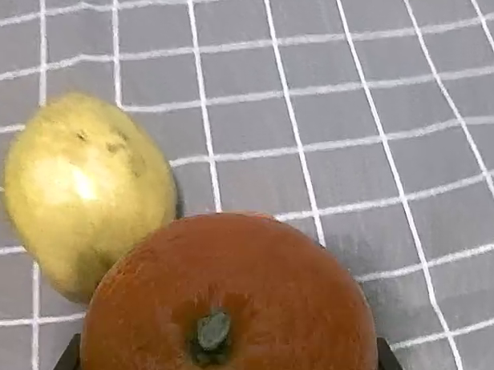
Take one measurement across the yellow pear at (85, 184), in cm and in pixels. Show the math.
Real span ~ 5.8 cm
Edge pixels: (23, 245), (142, 129)
Apparent span = sqrt((142 - 23)**2 + (245 - 129)**2) = 166 px
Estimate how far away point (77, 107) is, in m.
0.167
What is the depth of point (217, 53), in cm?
24.4
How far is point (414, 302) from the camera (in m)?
0.188
